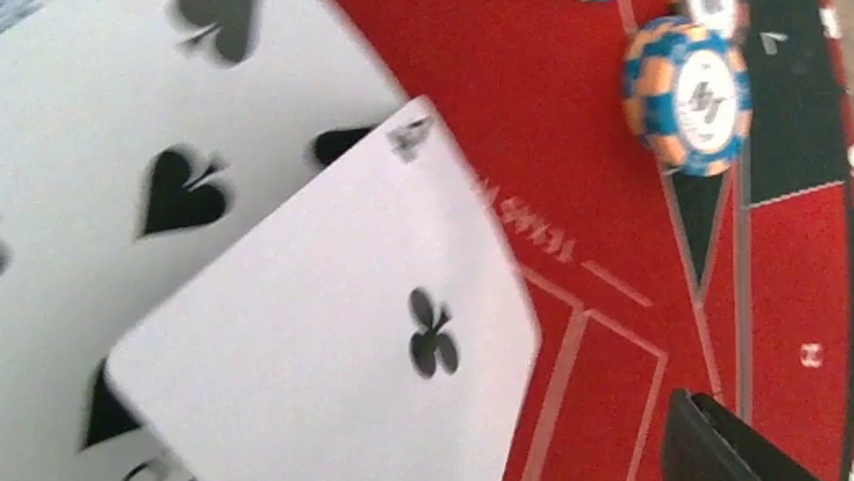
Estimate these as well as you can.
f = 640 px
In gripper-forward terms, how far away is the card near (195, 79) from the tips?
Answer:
~24 millimetres
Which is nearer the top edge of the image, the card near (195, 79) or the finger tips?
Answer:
The card near (195, 79)
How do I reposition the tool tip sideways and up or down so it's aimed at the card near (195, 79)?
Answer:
Left by 48 millimetres, up by 47 millimetres
